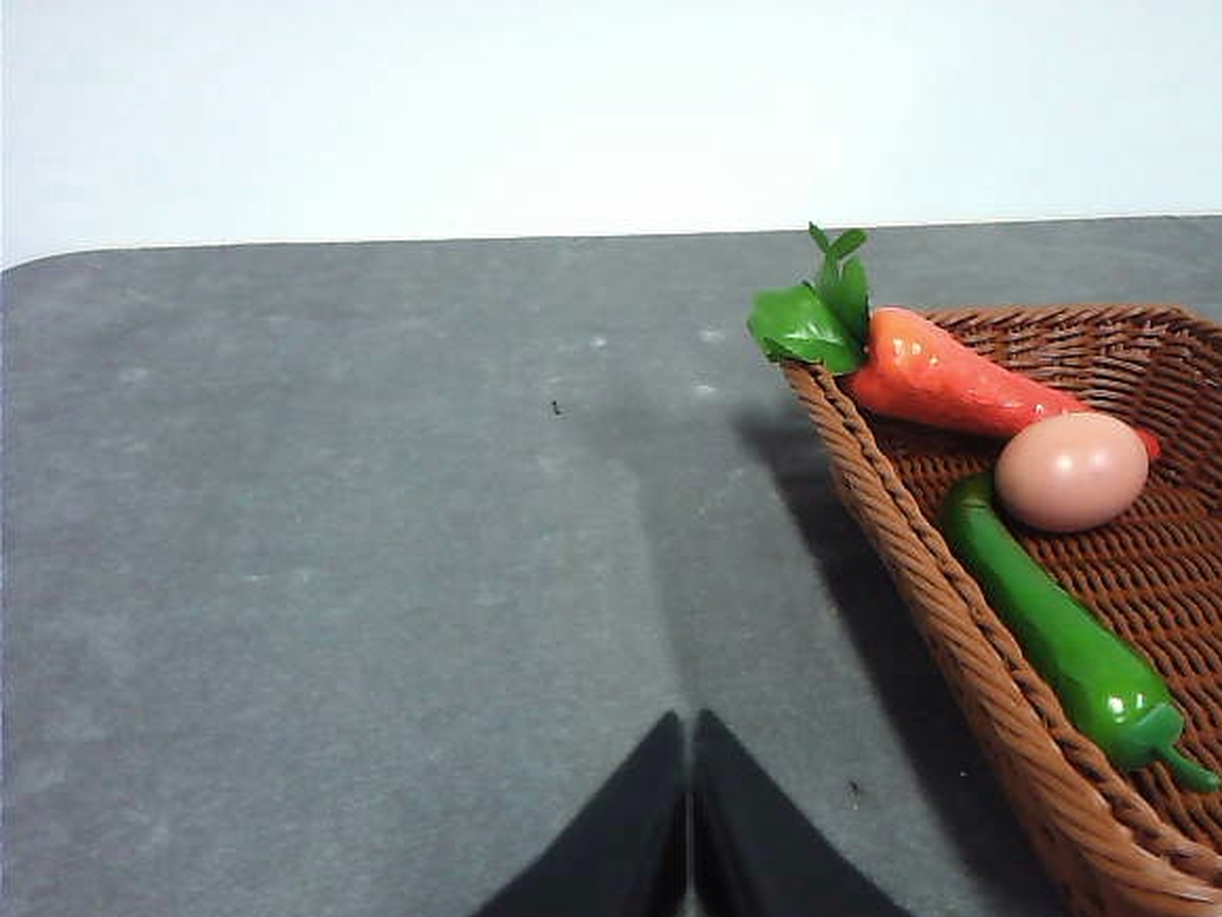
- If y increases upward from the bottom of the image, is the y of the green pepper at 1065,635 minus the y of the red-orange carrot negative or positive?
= negative
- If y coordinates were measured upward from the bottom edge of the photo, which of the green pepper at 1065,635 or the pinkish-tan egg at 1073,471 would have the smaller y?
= the green pepper
